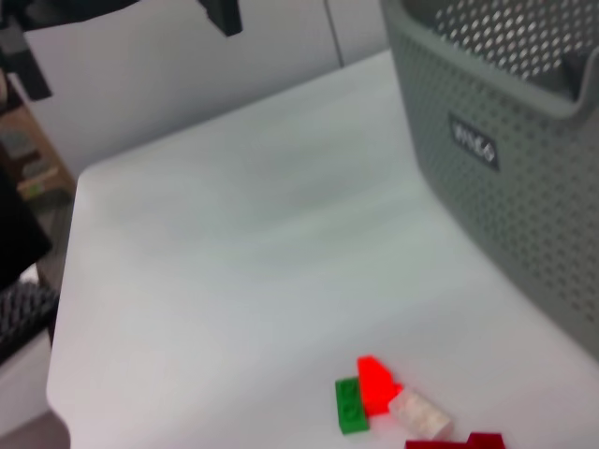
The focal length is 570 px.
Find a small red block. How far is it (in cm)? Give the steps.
Position in the image: (377, 387)
Edges: (374, 359), (386, 413)
Apparent size = sqrt((386 - 374)^2 + (413 - 359)^2) = 55 px
Physical size ≈ 3.1 cm
Depth = focal length * physical size / apparent size = 570 * 3.1 / 55 = 32.1 cm
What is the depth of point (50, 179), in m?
2.299
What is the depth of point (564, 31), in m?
0.502
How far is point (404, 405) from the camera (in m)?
0.312
